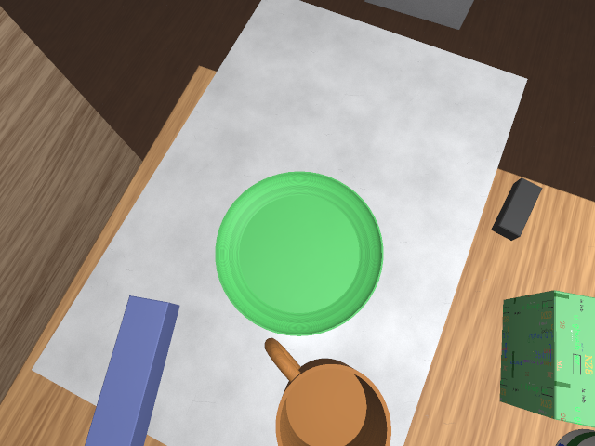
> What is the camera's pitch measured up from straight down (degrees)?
roughly 17°
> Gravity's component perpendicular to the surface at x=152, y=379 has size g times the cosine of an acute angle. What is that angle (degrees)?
roughly 89°
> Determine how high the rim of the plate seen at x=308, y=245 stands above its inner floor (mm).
roughly 13mm
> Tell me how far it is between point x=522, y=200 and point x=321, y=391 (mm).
roughly 257mm
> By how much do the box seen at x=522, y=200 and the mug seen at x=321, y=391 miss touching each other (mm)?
roughly 187mm
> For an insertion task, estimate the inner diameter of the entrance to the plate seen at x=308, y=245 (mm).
roughly 152mm
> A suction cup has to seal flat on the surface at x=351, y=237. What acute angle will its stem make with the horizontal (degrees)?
roughly 89°
